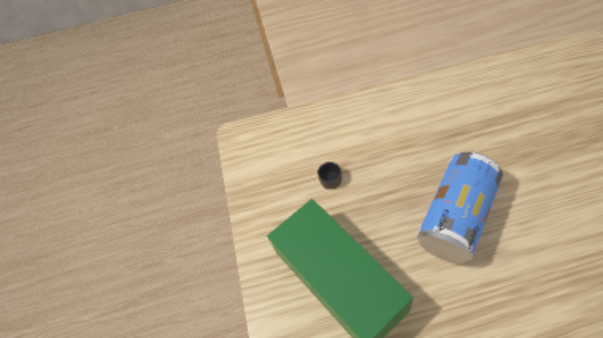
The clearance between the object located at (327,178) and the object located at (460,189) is 4.8 in.
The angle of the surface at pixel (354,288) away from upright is 90 degrees.
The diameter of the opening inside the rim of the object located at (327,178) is 1.1 in.
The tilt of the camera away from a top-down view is 32 degrees.
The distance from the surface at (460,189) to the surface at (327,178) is 7.1 in.
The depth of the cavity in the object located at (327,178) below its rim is 0.7 in.
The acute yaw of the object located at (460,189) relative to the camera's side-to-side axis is 61 degrees.
